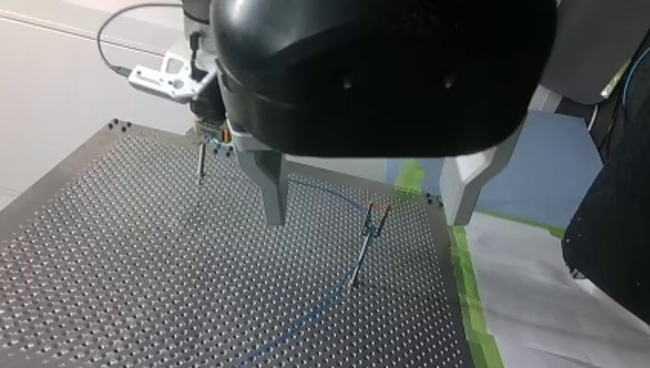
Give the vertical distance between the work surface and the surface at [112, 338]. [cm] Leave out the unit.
0.0
